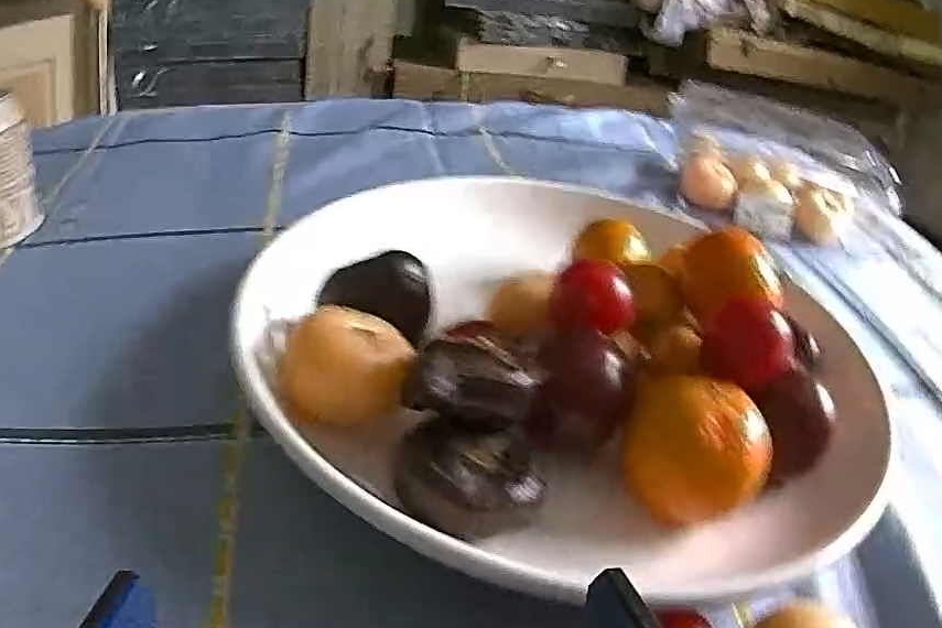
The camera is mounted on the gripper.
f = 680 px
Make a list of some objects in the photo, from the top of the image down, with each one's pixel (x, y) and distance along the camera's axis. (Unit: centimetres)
- white bowl: [472, 234]; 33.1 cm
- orange fruit: [619, 241]; 28.2 cm
- orange fruit: [718, 267]; 22.9 cm
- red cherry tomato: [595, 294]; 21.9 cm
- orange fruit: [658, 299]; 25.0 cm
- brown egg: [519, 305]; 25.1 cm
- red cherry tomato: [749, 344]; 19.0 cm
- orange fruit: [675, 348]; 22.3 cm
- brown egg: [340, 366]; 20.8 cm
- orange fruit: [695, 450]; 17.9 cm

